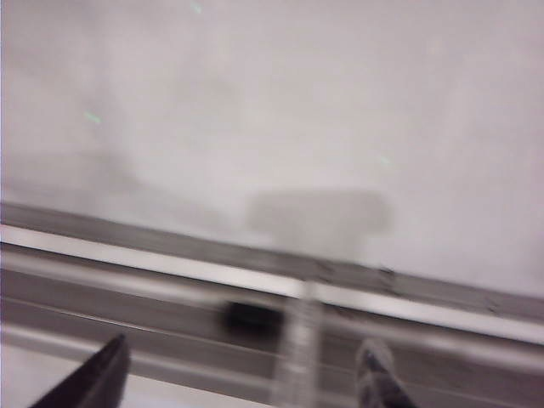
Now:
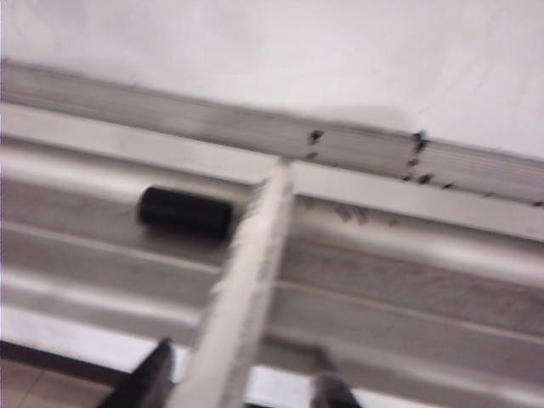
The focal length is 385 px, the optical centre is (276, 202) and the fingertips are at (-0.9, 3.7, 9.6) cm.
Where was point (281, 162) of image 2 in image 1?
[304, 281]
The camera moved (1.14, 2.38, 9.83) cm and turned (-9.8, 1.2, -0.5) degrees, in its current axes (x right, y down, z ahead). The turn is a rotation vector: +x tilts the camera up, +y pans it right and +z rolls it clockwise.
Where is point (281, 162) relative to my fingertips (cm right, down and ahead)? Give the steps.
Same point in image 1: (304, 281)
Lens distortion: small
With the camera's turn undone = (304, 281) rotated by (9.8, -1.2, 0.5) degrees = (295, 214)
Disparity in y = 214 - 162 = 52 px
Pixels from centre = 214 - 202 = 12 px
Depth = (focal length × move down - pixels from centre × move ahead) / disparity = (385 × 2.38 - 12 × 9.83) / 52 = (916.3 - 117.96) / 52 = 798.34 / 52 = 15.4 cm
Right of the camera = (x - centre x) × depth / focal length = (281 - 276) × 15.4 / 385 = 0.2 cm
Down from the camera = (y - centre y) × depth / focal length = (162 - 202) × 15.4 / 385 = -1.6 cm
From the fingertips = (right, down, depth) - fingertips = (0.2, -1.6, 15.4) - (-0.9, 3.7, 9.6) = (1.1, -5.3, 5.8) cm
Between the fingers? no
